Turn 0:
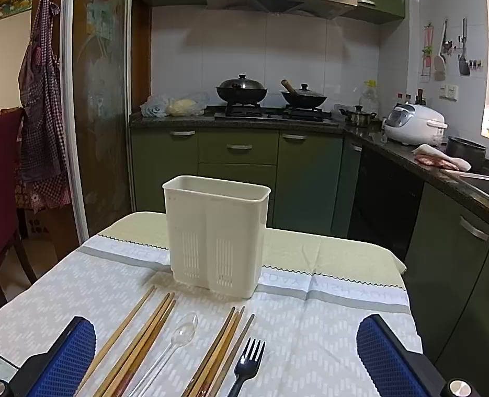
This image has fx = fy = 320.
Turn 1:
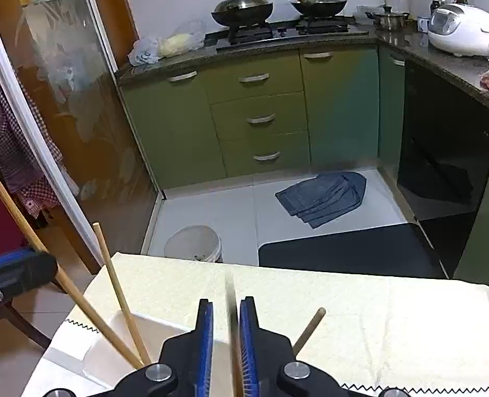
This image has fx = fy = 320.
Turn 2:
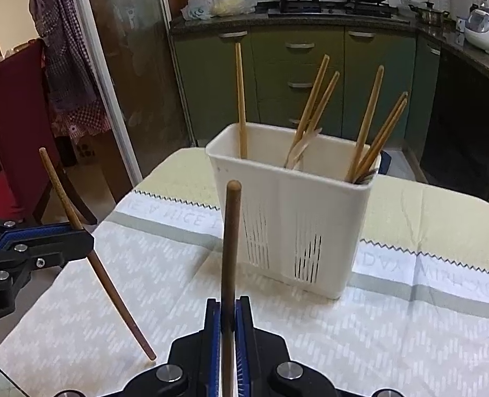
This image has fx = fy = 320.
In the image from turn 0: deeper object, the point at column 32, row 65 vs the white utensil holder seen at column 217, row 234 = the point at column 32, row 65
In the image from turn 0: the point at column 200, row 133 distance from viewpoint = 183 centimeters
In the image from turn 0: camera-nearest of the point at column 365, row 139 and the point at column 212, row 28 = the point at column 365, row 139
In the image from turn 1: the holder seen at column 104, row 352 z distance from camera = 21 centimeters
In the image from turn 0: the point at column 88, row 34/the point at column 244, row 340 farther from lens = the point at column 88, row 34
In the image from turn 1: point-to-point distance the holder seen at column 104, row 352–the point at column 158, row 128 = 152 centimeters
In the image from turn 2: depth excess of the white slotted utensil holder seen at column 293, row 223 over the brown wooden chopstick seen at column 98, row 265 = 8 centimeters
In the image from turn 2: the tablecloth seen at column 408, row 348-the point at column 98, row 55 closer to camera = the tablecloth seen at column 408, row 348
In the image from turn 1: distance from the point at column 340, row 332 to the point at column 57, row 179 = 92 centimeters
